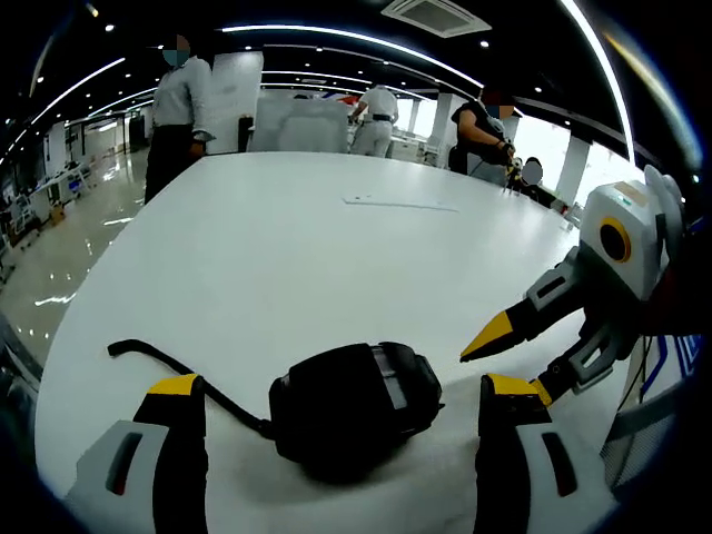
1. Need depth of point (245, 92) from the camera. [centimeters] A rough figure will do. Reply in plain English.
Along the camera's viewing axis, point (245, 92) is 336 cm out.
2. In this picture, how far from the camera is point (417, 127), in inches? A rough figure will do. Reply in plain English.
The distance from the camera to point (417, 127) is 216 in.
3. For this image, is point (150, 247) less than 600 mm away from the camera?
yes
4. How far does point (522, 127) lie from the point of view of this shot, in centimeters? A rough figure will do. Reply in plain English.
Point (522, 127) is at a depth of 382 cm.
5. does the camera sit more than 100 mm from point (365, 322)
yes
